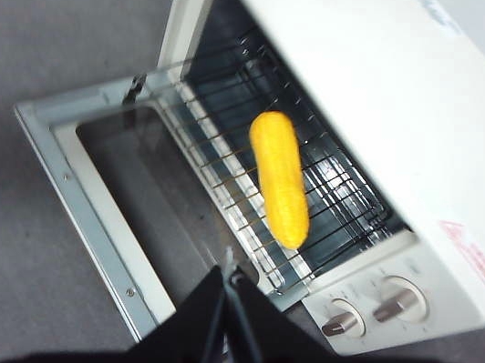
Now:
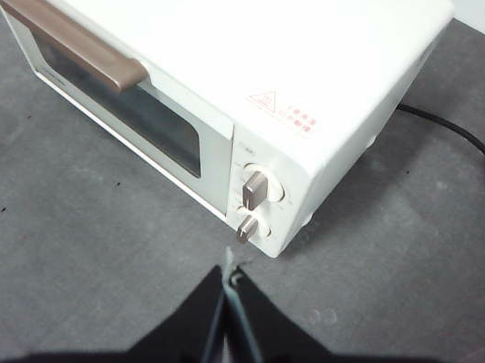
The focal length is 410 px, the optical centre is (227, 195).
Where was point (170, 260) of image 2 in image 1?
hidden
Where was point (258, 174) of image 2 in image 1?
[410, 292]
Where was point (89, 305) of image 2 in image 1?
hidden
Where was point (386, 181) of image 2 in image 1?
hidden
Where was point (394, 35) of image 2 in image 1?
out of view
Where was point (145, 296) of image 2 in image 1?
hidden
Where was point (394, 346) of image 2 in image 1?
out of view
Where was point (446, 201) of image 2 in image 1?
out of view
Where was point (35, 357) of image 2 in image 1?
on the gripper
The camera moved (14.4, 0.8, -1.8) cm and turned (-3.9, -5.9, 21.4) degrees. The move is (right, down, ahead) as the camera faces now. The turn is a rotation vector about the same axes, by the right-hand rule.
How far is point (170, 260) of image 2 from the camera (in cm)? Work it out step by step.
In image 1: hidden, so can't triangulate
Depth ≈ 42.7 cm
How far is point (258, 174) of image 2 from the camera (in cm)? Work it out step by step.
In image 1: (410, 292)
Lens distortion: small
With the camera's turn undone = (410, 292) rotated by (3.9, 5.9, -21.4) degrees = (480, 184)
Parallax in x = 480 - 258 = 222 px
Pixels from centre = 480 - 227 = 253 px
Depth = (focal length × move right - pixels from centre × move ahead) / parallax = (410 × 14.4 - 253 × (-1.8)) / 222 = (5904 - (-455.4)) / 222 = 6359.4 / 222 = 28.6 cm
